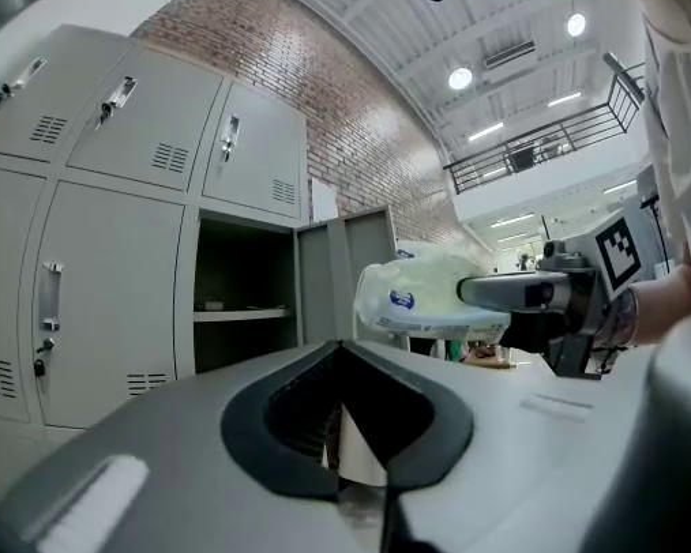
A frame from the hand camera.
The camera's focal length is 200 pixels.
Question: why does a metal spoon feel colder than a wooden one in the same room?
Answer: Metal conducts heat away from your hand faster than wood does, even though both are at the same temperature.

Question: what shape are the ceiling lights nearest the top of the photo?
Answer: They look round.

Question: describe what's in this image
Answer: A wide-angle wrist or gripper camera view of grey metal lockers with one door open, a brick wall behind them, and a second gripper on the right holding a pale, soft plastic package with blue markings.

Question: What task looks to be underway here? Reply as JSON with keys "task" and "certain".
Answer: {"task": "handling a pale plastic package near an open locker, possibly to put it in or take it out", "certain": false}

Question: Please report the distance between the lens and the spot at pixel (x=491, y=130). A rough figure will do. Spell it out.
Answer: four thousand seventy-seven millimetres

